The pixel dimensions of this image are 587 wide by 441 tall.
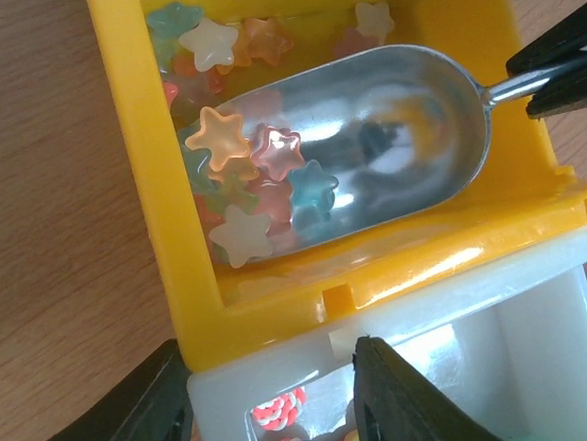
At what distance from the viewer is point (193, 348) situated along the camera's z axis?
83 millimetres

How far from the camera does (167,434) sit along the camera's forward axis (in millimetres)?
79

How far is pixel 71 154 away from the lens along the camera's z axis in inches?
5.73

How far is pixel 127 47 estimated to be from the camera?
0.083 meters

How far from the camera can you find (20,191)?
0.454ft

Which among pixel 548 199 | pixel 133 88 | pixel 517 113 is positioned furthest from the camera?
pixel 517 113

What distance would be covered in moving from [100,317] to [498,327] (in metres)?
0.181

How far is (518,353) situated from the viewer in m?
0.204

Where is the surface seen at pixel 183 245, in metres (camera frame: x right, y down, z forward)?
(-0.022, 0.005, 0.084)

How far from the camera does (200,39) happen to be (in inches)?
5.96

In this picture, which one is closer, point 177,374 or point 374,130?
point 177,374

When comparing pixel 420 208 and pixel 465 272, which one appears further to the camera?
pixel 420 208

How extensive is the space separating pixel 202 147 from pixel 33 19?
0.081 meters

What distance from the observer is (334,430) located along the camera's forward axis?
0.559ft

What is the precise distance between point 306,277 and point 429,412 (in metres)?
0.050

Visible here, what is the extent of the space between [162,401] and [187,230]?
0.106ft

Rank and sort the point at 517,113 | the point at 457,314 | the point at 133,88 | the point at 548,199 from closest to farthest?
the point at 133,88 → the point at 457,314 → the point at 548,199 → the point at 517,113

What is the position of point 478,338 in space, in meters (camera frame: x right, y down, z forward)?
(0.088, 0.056, 0.202)

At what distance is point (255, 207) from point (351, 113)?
47 millimetres

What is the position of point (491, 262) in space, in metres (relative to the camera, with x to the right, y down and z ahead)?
(0.052, 0.011, 0.113)

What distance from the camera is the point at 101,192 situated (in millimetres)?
149

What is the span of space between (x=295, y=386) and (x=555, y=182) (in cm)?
13.1
